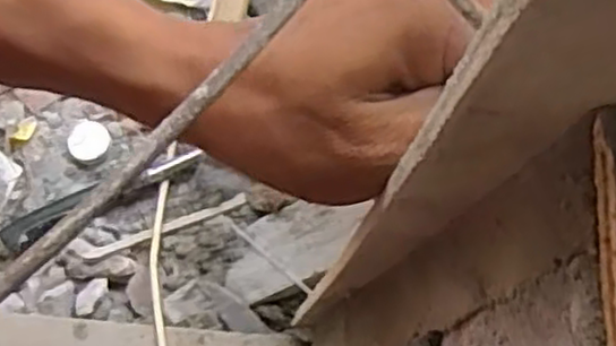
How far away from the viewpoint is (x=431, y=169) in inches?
8.04

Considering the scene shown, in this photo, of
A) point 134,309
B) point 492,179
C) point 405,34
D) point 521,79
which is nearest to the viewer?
point 521,79

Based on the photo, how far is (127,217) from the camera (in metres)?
0.768

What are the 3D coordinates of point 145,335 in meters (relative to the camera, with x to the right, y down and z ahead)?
(-0.140, 0.140, 0.683)

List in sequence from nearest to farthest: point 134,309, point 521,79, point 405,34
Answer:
point 521,79 < point 405,34 < point 134,309

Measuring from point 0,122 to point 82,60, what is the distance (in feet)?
1.885

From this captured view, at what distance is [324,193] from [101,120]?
580 mm

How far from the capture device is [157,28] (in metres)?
0.260

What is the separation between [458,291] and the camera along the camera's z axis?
23.8 cm

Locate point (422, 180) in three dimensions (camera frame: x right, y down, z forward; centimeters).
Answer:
(2.9, 0.2, 21.4)

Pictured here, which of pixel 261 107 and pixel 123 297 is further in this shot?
pixel 123 297

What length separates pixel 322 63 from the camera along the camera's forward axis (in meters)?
0.239

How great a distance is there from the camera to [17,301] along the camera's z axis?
0.748 m

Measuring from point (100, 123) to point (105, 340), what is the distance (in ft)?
0.728

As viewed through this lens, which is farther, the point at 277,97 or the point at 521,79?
the point at 277,97

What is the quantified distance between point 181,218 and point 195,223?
0.014 meters

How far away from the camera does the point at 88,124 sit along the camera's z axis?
78.1 cm

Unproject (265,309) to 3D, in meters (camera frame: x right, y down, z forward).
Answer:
(-0.040, 0.127, 0.751)

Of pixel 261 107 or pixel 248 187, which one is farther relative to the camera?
pixel 248 187

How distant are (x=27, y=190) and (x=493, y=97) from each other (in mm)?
691

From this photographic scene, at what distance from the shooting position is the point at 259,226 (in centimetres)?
77.6

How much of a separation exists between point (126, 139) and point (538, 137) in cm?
65.5

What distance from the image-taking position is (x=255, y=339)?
0.691 m
